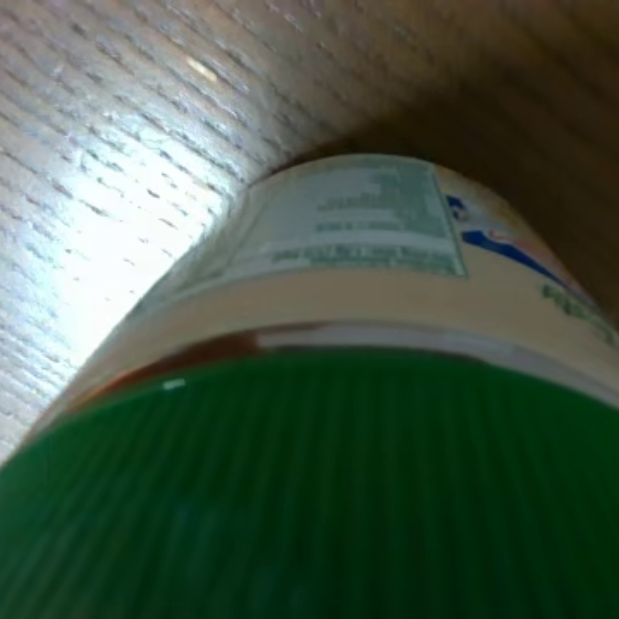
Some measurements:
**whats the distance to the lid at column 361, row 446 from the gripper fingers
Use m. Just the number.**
0.052

